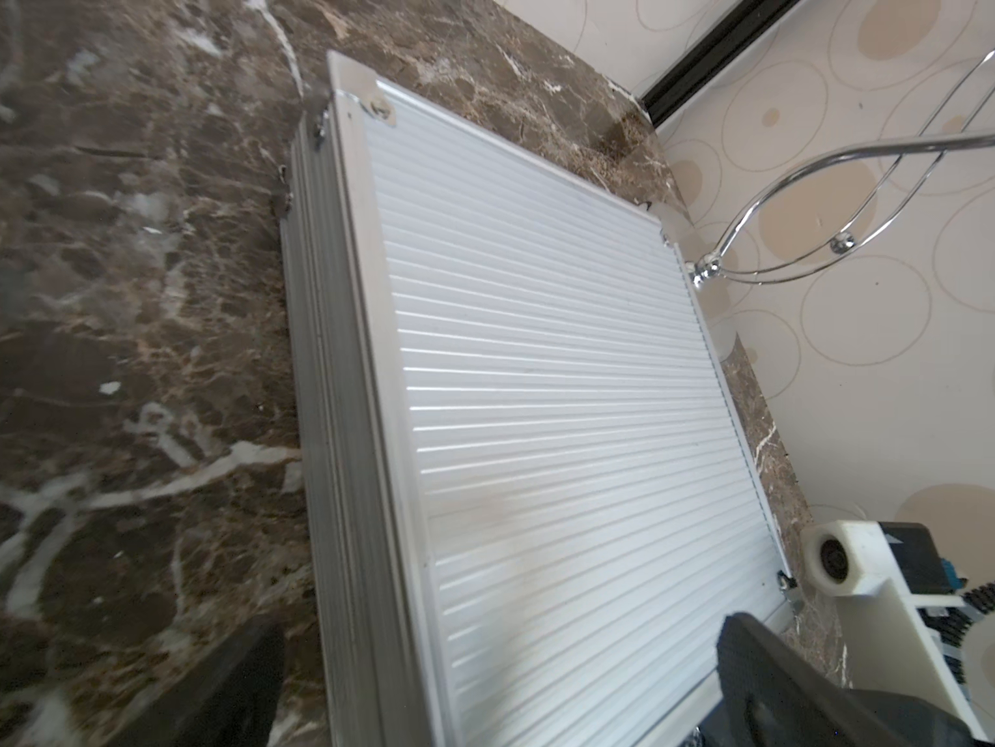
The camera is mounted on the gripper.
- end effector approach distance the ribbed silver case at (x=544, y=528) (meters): 0.033
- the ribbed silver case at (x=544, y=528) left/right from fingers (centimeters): 1.3 to the right
